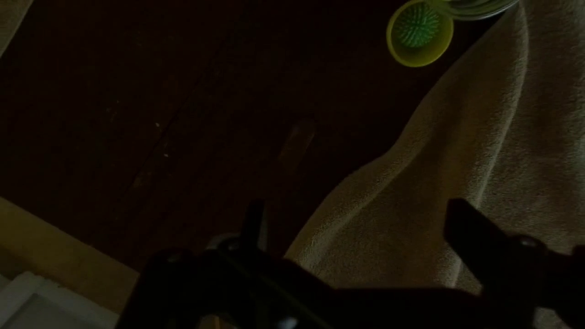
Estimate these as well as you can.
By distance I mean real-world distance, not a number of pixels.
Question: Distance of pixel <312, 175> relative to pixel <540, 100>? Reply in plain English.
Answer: About 257 millimetres, straight-line.

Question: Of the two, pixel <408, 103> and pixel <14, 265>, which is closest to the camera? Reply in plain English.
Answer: Pixel <408, 103> is nearer.

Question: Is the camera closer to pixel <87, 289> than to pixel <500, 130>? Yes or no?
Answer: No

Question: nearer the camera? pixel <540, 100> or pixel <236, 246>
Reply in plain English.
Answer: Going with pixel <236, 246>.

